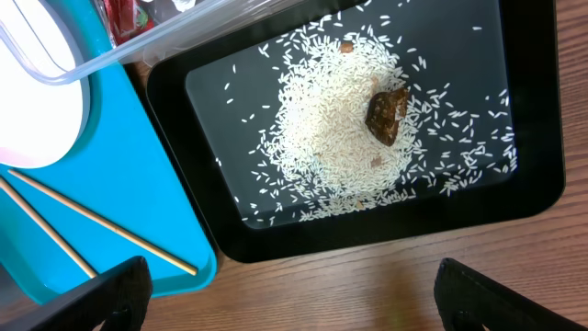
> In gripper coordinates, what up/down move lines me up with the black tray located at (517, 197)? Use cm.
down: 5.0
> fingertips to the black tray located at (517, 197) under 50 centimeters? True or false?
true
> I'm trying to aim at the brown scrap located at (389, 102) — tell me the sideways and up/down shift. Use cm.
right: 7.0, up: 2.2
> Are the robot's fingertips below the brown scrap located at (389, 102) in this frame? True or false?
true
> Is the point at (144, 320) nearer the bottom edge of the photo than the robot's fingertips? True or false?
true
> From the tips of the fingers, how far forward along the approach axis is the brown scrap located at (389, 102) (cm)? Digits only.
14.5
